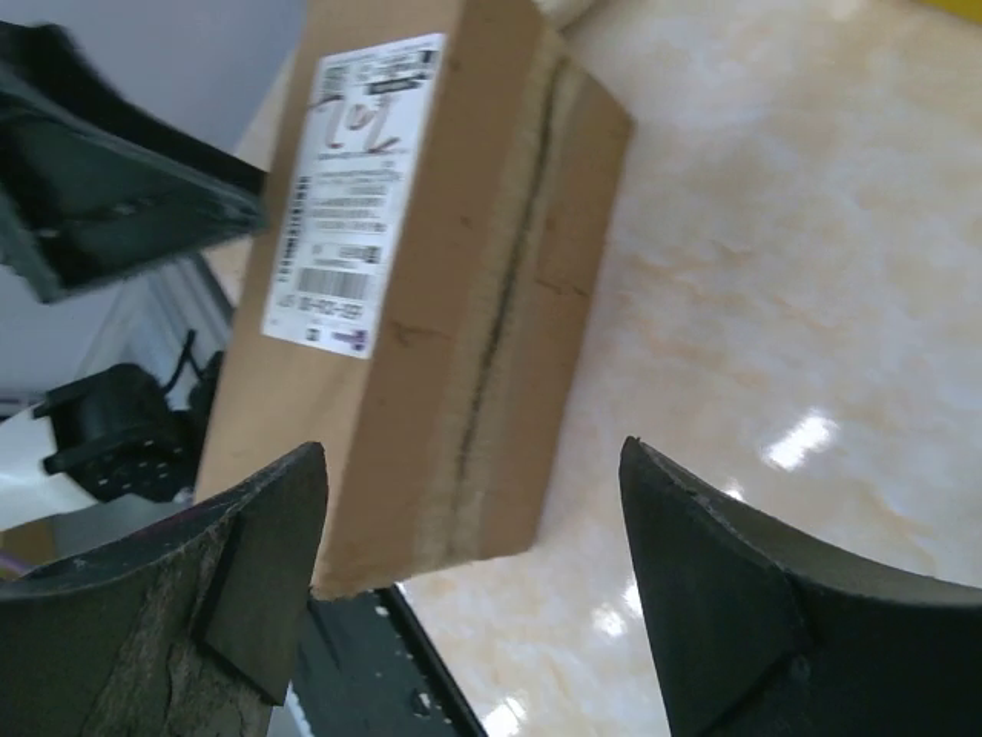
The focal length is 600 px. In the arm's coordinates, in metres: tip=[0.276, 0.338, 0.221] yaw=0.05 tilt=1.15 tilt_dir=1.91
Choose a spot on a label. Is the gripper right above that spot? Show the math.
Label: at (373, 92)
Where the gripper would land: (688, 472)
Offset right in the picture ≈ -0.076 m
Offset up in the picture ≈ 0.153 m
Picture right, in the arm's axes = (cos(yaw), sin(yaw)) = (cos(0.05), sin(0.05)) = (0.999, 0.050)
Picture up, in the arm's axes = (-sin(yaw), cos(yaw)) = (-0.050, 0.999)
Move = offset right × picture right + offset up × picture up = -0.076 × (0.999, 0.050) + 0.153 × (-0.050, 0.999) = (-0.084, 0.149) m
Target = tip + move = (0.276, 0.338) + (-0.084, 0.149) = (0.192, 0.487) m
Length of the move = √((-0.084)² + 0.149²) = 0.171 m
Lined up (within 0.02 m)? 0.171 ≥ 0.02, so no
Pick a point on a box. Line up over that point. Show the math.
Box: at (421, 275)
Where the gripper would land: (688, 472)
Offset right in the picture ≈ -0.062 m
Offset up in the picture ≈ 0.075 m
Picture right, in the arm's axes = (cos(yaw), sin(yaw)) = (cos(0.05), sin(0.05)) = (0.999, 0.050)
Picture up, in the arm's axes = (-sin(yaw), cos(yaw)) = (-0.050, 0.999)
Move = offset right × picture right + offset up × picture up = -0.062 × (0.999, 0.050) + 0.075 × (-0.050, 0.999) = (-0.066, 0.072) m
Target = tip + move = (0.276, 0.338) + (-0.066, 0.072) = (0.210, 0.410) m
Length of the move = √((-0.066)² + 0.072²) = 0.098 m
Already lined up (within 0.02 m)? 0.098 ≥ 0.02, so no
